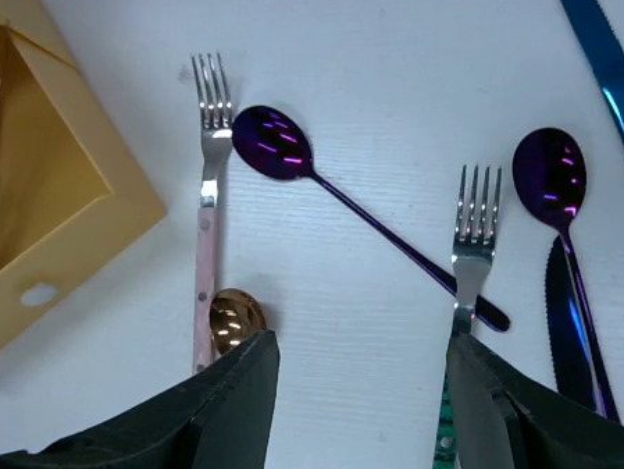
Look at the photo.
Split the photo with one vertical cut so the pink-handled fork located at (x=207, y=215) and the dark serrated knife located at (x=559, y=340) land in different parts: is the dark serrated knife located at (x=559, y=340) in the right or left part? Answer in JSON.
Answer: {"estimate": "right"}
Pushing the pink-handled fork located at (x=207, y=215) away from the dark serrated knife located at (x=559, y=340): right or left, camera view? Answer in JSON.
Answer: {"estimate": "left"}
If someone viewed this photo upside down, would the dark serrated knife located at (x=559, y=340) look higher than the teal-handled fork located at (x=471, y=248) to them? Answer in JSON.
Answer: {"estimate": "yes"}
If a reach ended at the purple spoon located at (x=275, y=145) instead of the blue knife located at (x=621, y=89), which way must the arm go to fix it, left or right? Answer in JSON.
Answer: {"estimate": "right"}
Should I tell a person facing the camera to turn to their right from the blue knife located at (x=621, y=89) to find the purple spoon located at (x=275, y=145)? Answer in JSON.
Answer: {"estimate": "yes"}
